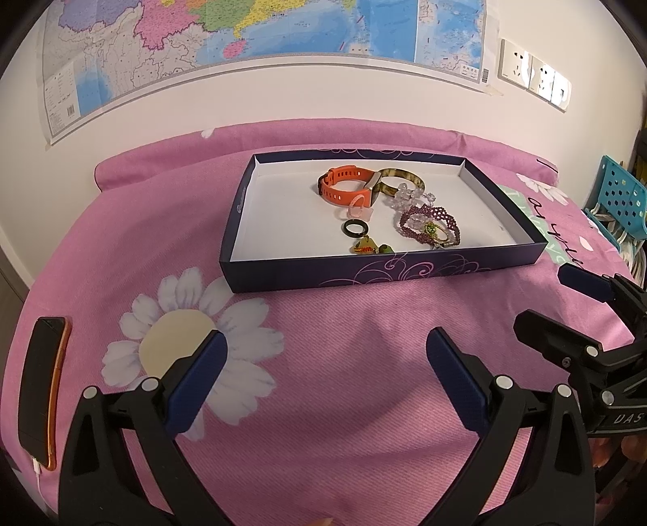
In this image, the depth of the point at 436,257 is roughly 16 cm.
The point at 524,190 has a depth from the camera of 31 cm.
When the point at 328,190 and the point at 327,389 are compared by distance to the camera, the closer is the point at 327,389.
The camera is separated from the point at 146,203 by 25 cm.
